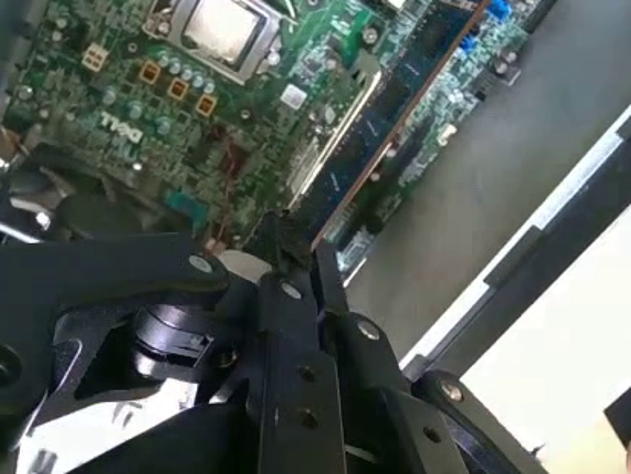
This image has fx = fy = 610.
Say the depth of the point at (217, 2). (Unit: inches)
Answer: The point at (217, 2) sits about 13.3 in away.
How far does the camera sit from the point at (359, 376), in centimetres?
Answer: About 10.6 cm.
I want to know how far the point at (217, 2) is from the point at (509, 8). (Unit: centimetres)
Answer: About 16.6 cm, straight-line.
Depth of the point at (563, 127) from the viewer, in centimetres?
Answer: About 30.4 cm from the camera.
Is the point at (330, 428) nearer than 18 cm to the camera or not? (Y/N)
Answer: Y.
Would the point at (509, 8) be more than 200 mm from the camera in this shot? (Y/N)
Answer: Y.
